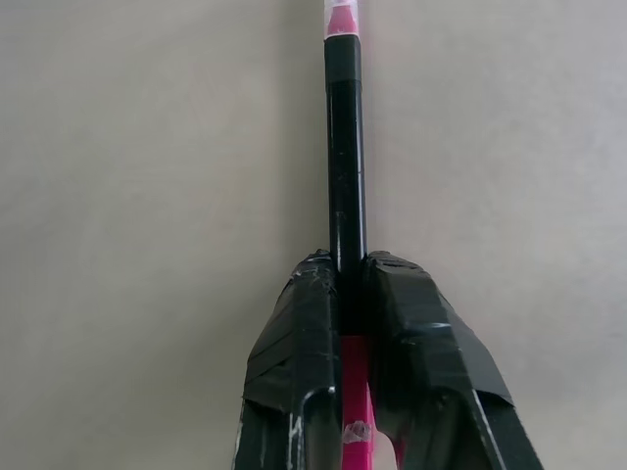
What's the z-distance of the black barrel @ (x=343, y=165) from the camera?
9.9 cm
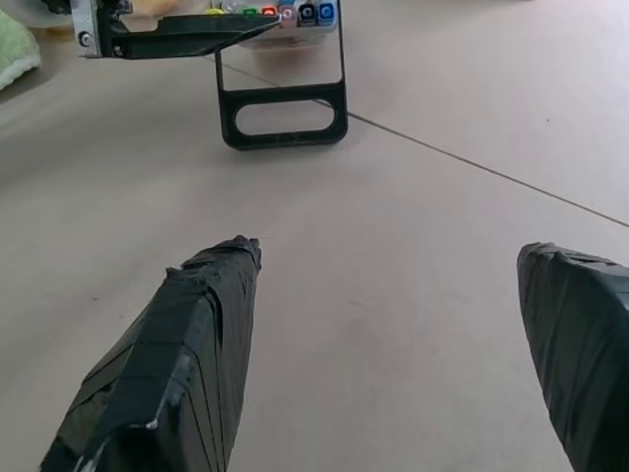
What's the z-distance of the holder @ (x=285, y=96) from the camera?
31.8 cm
